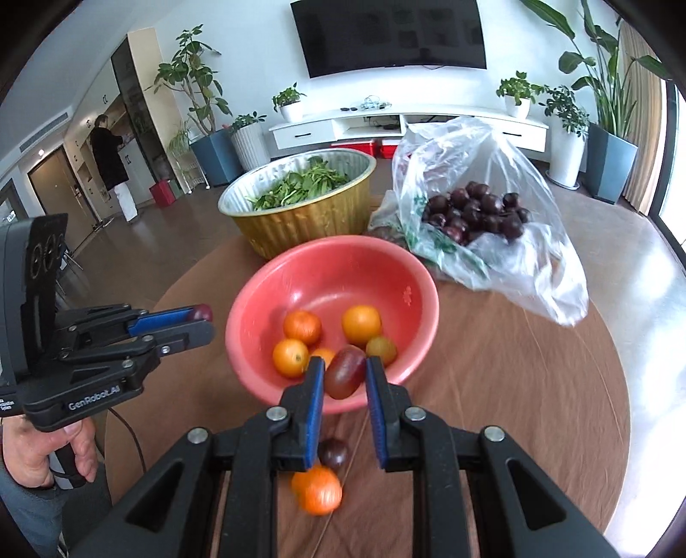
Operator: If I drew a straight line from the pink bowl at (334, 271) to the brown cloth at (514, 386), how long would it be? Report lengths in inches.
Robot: 9.0 inches.
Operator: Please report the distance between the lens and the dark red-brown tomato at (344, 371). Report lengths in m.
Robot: 0.115 metres.
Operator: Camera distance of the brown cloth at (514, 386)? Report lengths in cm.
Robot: 19.7 centimetres.
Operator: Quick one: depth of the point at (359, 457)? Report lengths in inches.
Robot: 7.4 inches.
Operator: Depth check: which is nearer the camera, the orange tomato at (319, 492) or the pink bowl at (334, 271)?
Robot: The orange tomato.
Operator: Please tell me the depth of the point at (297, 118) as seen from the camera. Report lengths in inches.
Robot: 67.1 inches.
